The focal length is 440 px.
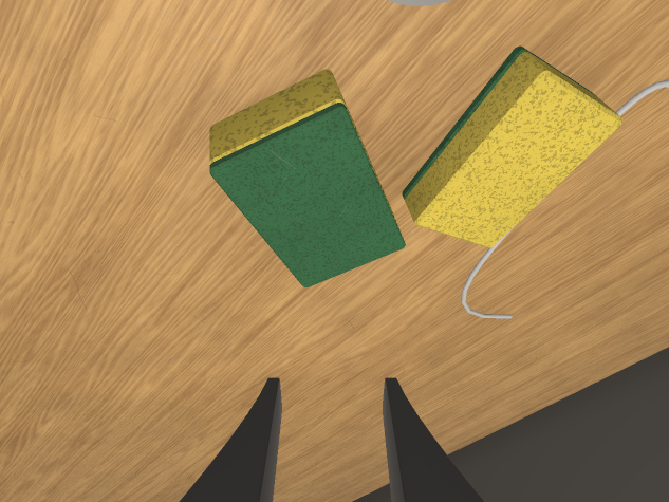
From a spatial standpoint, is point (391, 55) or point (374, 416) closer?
point (391, 55)

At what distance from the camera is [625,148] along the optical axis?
0.307m

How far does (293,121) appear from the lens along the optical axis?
0.679 feet

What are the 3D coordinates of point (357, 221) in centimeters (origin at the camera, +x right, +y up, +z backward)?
(1.3, 1.7, -25.3)

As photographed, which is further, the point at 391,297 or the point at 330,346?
the point at 330,346

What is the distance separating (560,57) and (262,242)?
8.36 inches

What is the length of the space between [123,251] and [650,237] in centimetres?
43.2

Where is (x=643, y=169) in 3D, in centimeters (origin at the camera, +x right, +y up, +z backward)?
(22.7, 6.0, -32.6)

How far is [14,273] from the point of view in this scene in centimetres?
28.7

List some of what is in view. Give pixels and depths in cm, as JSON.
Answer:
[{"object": "sponge", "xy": [305, 181], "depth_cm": 22.5}]

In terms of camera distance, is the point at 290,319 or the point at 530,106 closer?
the point at 530,106

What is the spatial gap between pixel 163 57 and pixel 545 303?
0.405 meters

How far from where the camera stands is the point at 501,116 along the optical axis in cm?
23.3

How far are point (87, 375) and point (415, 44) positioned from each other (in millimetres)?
374

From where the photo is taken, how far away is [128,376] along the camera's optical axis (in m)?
0.402

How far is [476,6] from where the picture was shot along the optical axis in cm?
21.7

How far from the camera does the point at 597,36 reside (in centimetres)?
24.1

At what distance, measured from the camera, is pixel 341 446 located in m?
0.643
